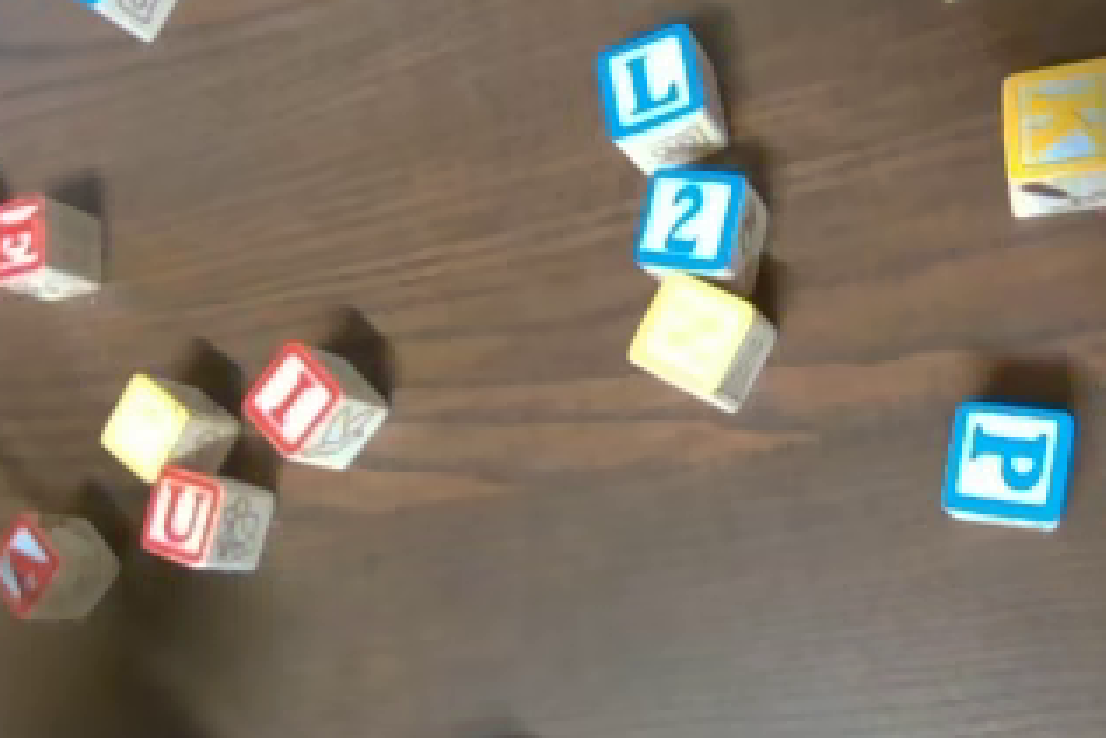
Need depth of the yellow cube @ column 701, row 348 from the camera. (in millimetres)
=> 332
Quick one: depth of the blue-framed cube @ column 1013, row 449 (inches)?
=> 11.7
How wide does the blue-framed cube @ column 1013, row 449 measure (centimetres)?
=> 3.0
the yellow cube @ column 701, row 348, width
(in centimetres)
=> 3.8
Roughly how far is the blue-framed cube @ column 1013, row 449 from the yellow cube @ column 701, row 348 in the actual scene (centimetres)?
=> 9.2
